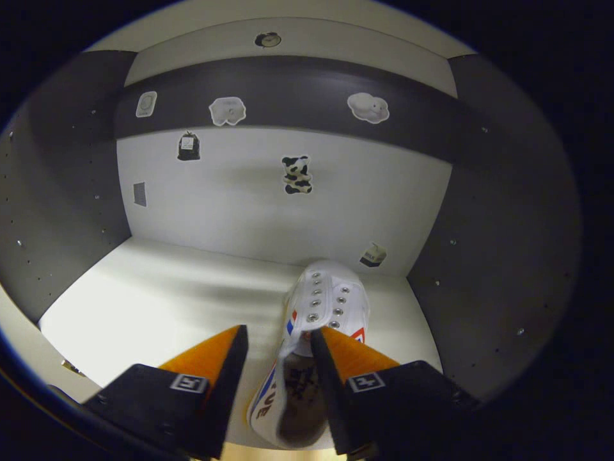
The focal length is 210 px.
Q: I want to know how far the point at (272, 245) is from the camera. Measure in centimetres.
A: Roughly 27.9 cm.
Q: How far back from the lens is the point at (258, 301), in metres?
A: Approximately 0.212 m.
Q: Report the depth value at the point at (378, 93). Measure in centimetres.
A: Its depth is about 17.5 cm.
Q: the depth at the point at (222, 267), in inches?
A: About 10.0 in from the camera.
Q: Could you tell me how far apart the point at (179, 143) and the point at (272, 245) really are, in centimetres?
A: Estimated: 20.6 cm.
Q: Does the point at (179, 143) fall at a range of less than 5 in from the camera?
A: No
